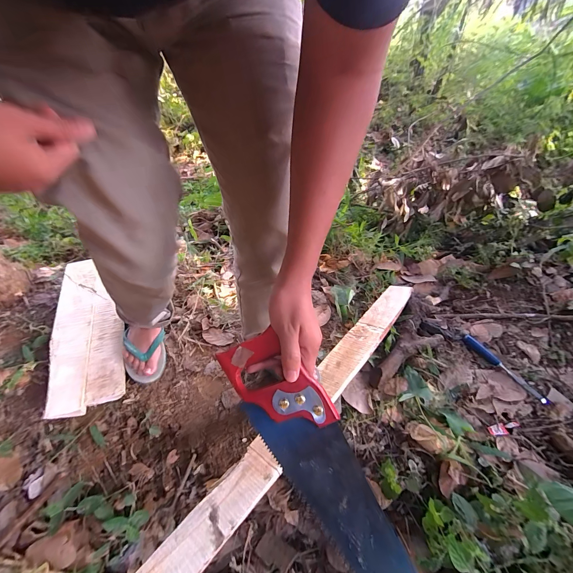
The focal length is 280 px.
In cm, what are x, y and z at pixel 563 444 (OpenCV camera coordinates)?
(63.4, 36.2, 64.9)

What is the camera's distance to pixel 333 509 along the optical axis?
30.7 centimetres

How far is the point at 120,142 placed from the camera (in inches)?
13.88

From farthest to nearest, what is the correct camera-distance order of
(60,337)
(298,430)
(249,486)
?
(60,337) → (249,486) → (298,430)

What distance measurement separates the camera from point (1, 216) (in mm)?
1574

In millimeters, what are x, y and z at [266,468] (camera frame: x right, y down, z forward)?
(-39, 360, 561)

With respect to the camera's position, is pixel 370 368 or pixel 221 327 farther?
pixel 221 327

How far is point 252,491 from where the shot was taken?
1.741ft

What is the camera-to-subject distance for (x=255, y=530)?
0.675m

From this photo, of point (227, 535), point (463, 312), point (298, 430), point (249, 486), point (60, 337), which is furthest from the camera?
point (463, 312)

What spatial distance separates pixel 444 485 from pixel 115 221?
32.93 inches

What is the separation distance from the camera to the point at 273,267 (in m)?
0.485

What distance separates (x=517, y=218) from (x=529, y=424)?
782 millimetres

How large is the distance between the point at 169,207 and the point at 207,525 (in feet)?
1.804

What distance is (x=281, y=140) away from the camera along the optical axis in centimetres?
38.5

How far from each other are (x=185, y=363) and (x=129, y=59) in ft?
2.198

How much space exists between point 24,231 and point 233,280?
3.132 ft

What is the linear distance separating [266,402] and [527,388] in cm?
78.7

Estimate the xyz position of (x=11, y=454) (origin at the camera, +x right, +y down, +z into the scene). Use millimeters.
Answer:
(-654, 399, 674)

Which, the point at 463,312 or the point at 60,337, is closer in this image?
the point at 60,337

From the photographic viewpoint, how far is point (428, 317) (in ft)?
3.058

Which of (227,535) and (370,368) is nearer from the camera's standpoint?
(227,535)

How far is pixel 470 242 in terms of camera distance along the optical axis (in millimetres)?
1255
